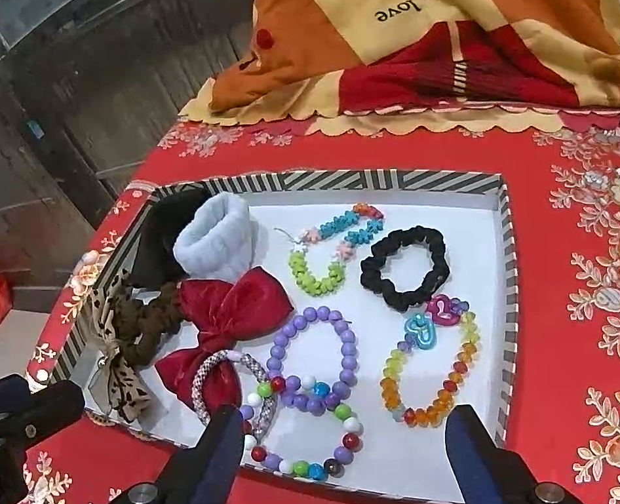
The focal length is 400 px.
### Depth to the spot at pixel 219,293, please.
Maybe 28.7 cm.

### Could you work out the distance between the spot at pixel 32,149 and the spot at pixel 185,65?
I get 61.1 cm.

### How far off is the spot at pixel 185,65 from whoever took this picture?
That's 78.5 cm.

### How much distance separates the camera from the spot at pixel 94,201?
I'd say 120.8 cm.

### Does the gap between the lens and the spot at pixel 32,149 exceed 40 cm? Answer yes or no.
Yes

### how far away is the spot at pixel 493,499 from the camera in this shot
Close to 6.8 cm.

### Need the closer of the spot at pixel 235,42 and the spot at pixel 469,378 to the camera.
The spot at pixel 469,378 is nearer.

